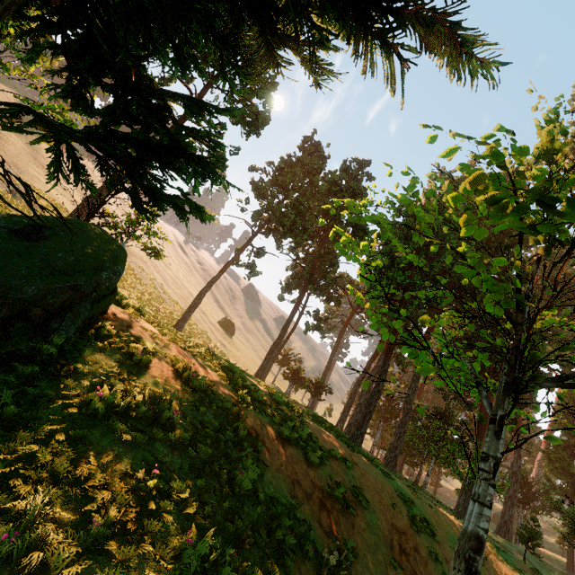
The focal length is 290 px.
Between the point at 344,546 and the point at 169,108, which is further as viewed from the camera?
the point at 344,546

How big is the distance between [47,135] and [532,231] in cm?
751

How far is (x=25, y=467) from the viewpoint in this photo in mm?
4125

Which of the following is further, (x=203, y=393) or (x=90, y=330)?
(x=203, y=393)

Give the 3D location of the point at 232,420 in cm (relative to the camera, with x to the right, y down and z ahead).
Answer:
(-158, 381, 820)

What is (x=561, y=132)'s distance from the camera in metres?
5.46

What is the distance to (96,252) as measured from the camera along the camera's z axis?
7273 millimetres

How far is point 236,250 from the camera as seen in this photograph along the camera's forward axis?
94.0 feet

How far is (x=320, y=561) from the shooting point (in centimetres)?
731

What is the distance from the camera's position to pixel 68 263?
6547 mm

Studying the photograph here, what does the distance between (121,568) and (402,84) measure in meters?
5.94

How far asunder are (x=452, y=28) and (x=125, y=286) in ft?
91.9

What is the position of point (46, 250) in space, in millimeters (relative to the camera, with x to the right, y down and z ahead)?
(-5460, -844, 6508)

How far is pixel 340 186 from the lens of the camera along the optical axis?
34.5 m

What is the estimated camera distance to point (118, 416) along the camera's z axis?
18.0ft

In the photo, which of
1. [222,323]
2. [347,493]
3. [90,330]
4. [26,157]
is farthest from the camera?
[222,323]

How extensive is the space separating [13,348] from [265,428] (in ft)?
24.0

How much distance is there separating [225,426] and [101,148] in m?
6.93

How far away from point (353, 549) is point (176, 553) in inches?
272

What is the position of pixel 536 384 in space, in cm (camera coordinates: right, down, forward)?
(463, 180, 534)

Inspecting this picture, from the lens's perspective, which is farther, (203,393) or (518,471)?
(518,471)

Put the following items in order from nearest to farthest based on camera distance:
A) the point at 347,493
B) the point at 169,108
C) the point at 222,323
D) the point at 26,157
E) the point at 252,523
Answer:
the point at 169,108
the point at 252,523
the point at 347,493
the point at 26,157
the point at 222,323

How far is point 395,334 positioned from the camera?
20.0 metres
